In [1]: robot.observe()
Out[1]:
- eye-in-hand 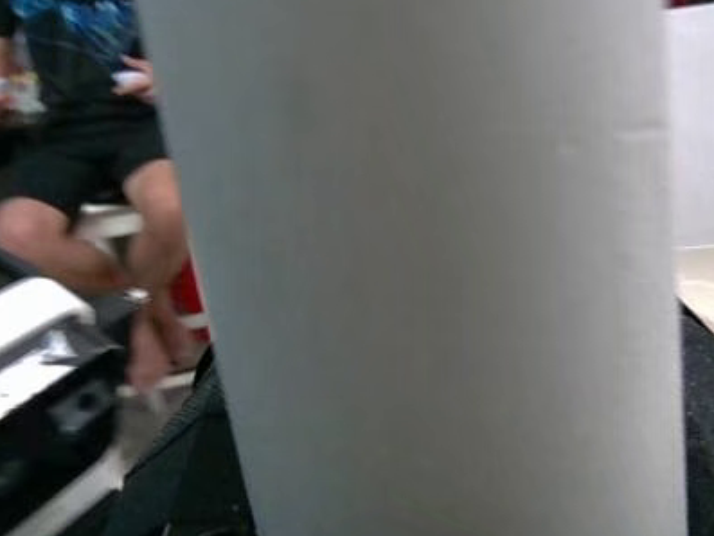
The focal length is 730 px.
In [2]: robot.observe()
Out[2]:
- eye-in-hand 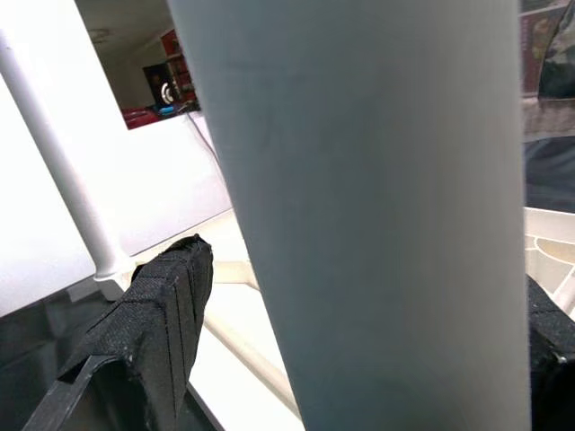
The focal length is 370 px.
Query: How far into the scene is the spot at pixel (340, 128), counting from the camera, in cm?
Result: Roughly 4.2 centimetres from the viewpoint.
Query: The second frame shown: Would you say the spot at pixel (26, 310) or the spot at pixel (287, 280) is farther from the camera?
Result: The farther one is the spot at pixel (26, 310).
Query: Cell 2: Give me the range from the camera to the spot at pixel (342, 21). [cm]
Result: I'd estimate 3.8 centimetres.
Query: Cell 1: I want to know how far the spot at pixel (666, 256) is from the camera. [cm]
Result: The camera is 5.8 centimetres from the spot at pixel (666, 256).
